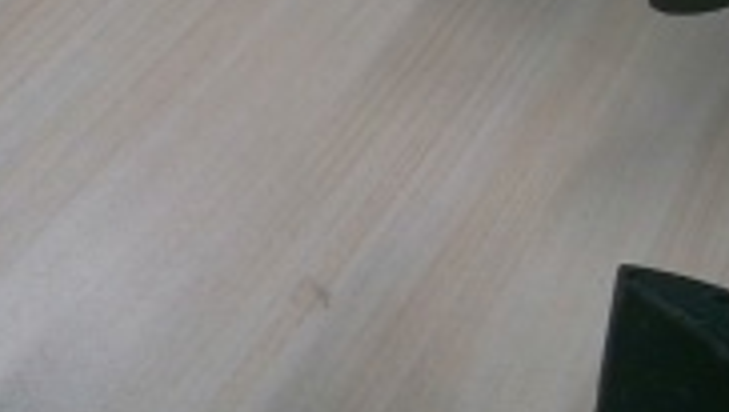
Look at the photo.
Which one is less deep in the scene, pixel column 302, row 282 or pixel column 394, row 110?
For pixel column 302, row 282 versus pixel column 394, row 110, closer to the camera is pixel column 302, row 282.
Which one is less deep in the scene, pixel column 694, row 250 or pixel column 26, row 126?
For pixel column 694, row 250 versus pixel column 26, row 126, closer to the camera is pixel column 26, row 126.
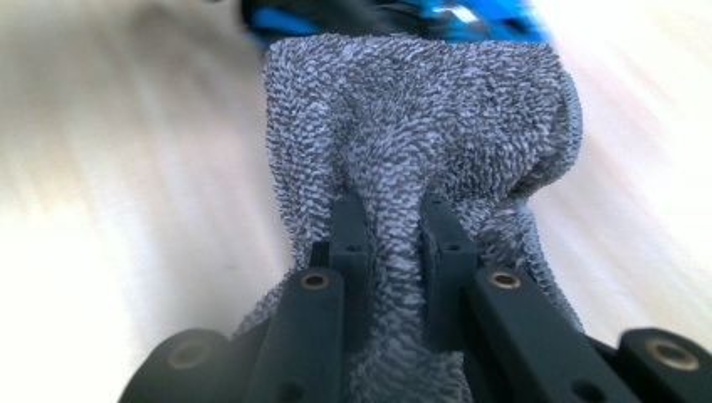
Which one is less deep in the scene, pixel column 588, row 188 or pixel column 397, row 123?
For pixel column 588, row 188 versus pixel column 397, row 123, closer to the camera is pixel column 397, row 123.
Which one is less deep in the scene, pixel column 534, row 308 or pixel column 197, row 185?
For pixel column 534, row 308 versus pixel column 197, row 185, closer to the camera is pixel column 534, row 308.
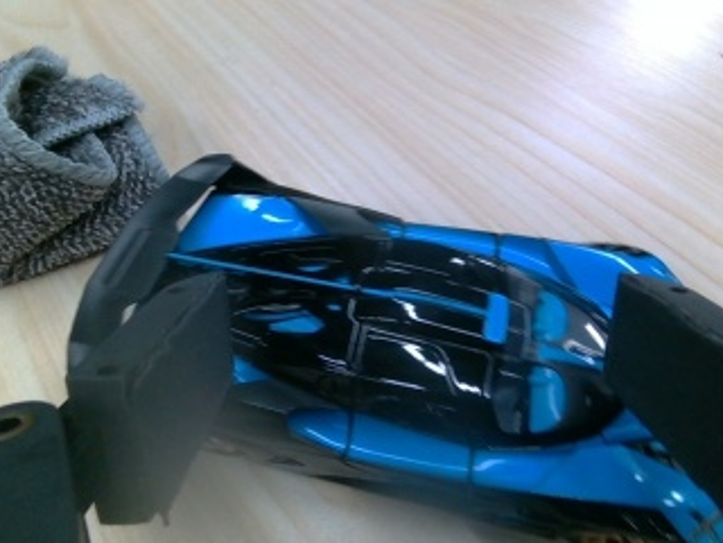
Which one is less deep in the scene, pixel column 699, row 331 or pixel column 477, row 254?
For pixel column 699, row 331 versus pixel column 477, row 254, closer to the camera is pixel column 699, row 331.
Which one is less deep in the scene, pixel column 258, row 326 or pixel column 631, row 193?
For pixel column 258, row 326 versus pixel column 631, row 193, closer to the camera is pixel column 258, row 326.
